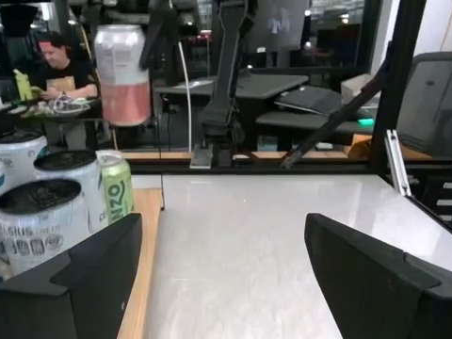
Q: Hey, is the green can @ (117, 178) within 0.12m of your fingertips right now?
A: No
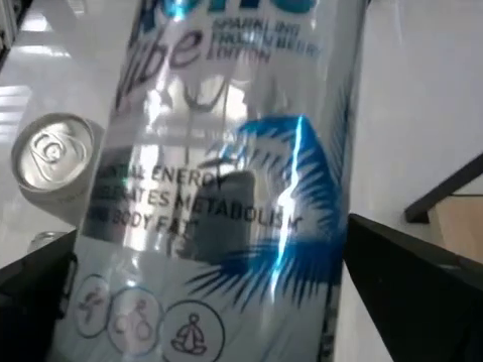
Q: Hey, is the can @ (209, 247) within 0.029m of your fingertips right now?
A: No
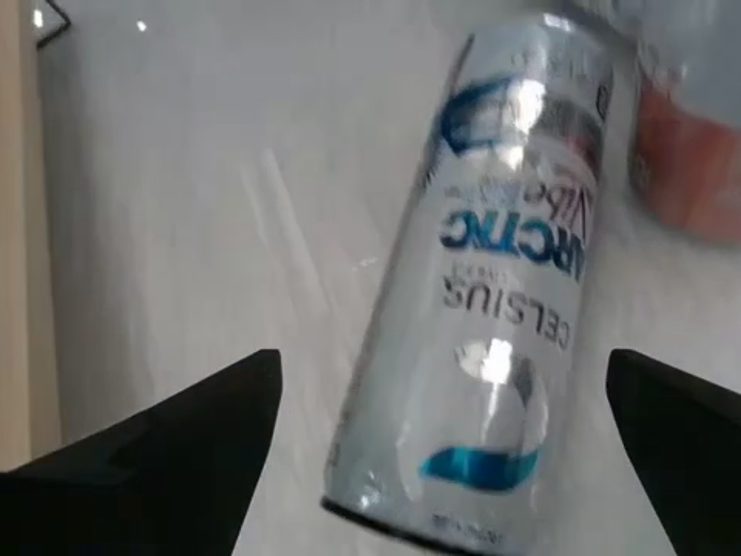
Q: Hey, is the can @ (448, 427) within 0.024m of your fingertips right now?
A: Yes
